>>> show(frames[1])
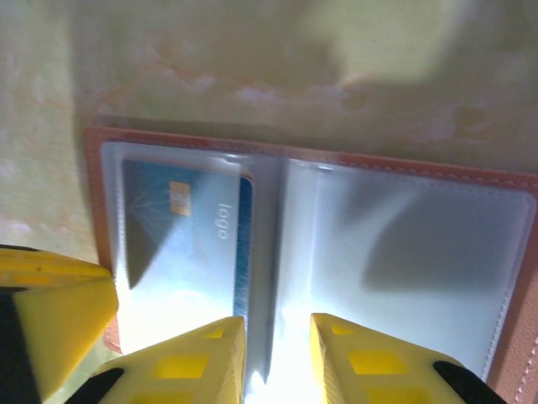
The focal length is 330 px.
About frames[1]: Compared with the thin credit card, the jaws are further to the right in the image.
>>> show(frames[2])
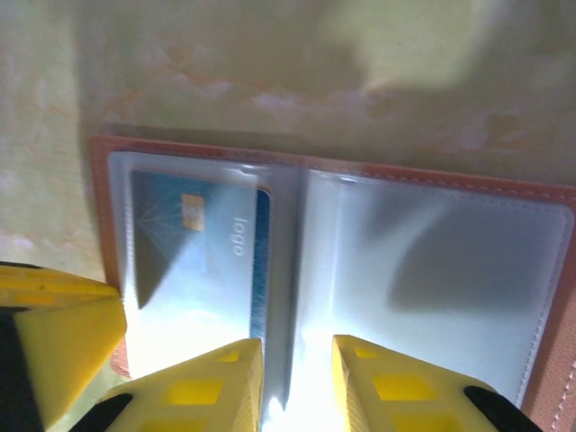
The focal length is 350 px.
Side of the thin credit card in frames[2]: left.
